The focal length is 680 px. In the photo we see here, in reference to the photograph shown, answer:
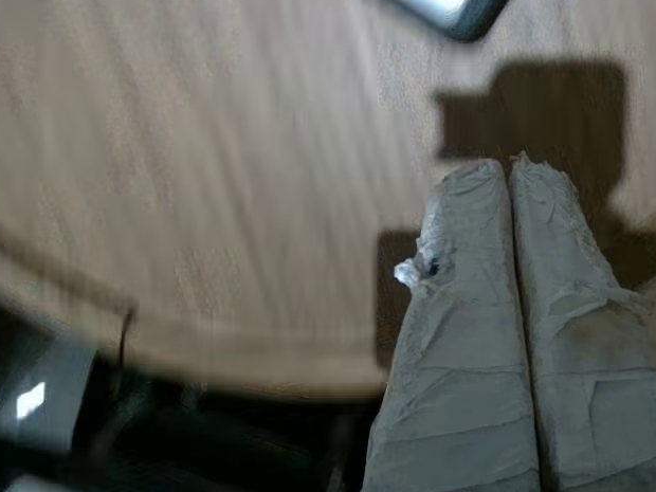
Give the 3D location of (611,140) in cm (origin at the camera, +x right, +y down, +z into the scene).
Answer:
(9.7, -3.7, 22.2)

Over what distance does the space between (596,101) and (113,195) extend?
18.2cm

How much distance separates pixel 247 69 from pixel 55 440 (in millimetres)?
363

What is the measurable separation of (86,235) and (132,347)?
0.047 meters

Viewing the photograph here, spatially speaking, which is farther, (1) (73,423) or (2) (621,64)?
(1) (73,423)

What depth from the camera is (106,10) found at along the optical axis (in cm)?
25.8

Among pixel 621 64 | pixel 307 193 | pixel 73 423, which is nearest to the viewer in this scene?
pixel 621 64

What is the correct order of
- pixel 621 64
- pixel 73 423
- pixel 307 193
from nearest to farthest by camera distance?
pixel 621 64 → pixel 307 193 → pixel 73 423

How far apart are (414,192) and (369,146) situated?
0.023 m

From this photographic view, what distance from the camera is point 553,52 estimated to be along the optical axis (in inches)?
8.70

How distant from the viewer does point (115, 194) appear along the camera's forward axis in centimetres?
27.5

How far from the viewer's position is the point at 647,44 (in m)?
0.212

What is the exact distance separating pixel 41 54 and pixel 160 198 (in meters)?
0.067

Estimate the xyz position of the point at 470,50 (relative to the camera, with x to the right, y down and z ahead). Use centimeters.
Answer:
(4.9, -6.8, 22.9)

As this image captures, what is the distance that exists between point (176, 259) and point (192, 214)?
0.019 metres

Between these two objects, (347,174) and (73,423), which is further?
(73,423)

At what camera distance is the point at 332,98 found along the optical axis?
0.245 meters

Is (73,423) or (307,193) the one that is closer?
(307,193)

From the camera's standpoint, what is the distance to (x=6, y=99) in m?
0.276

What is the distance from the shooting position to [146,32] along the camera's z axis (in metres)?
0.256

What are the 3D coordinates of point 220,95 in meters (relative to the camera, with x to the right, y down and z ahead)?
(-0.038, -0.054, 0.255)

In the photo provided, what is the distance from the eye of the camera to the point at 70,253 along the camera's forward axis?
286 millimetres

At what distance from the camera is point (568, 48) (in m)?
0.219
